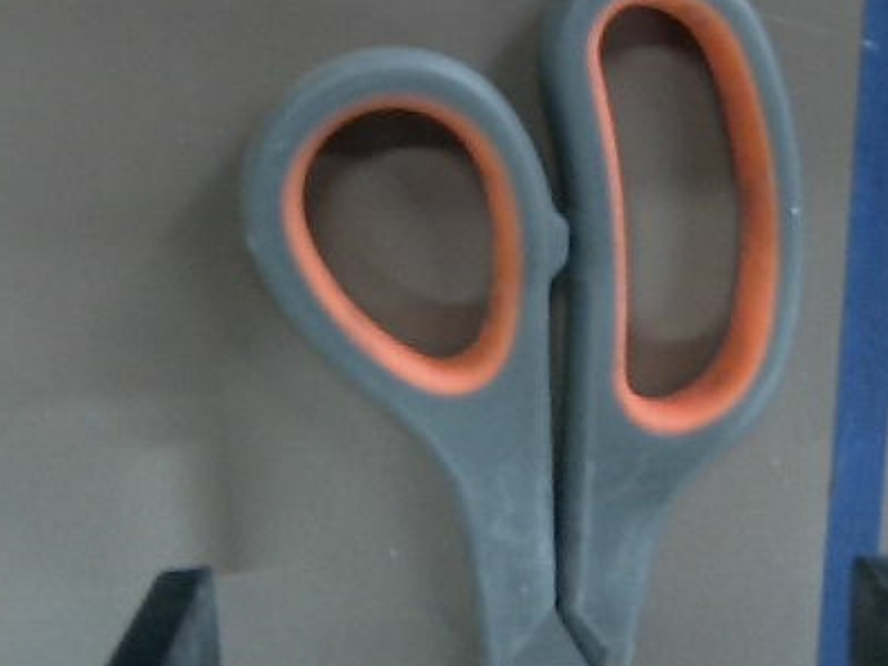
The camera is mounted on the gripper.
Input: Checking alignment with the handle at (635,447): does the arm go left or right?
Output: Right
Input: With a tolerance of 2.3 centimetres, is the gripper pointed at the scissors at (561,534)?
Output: Yes
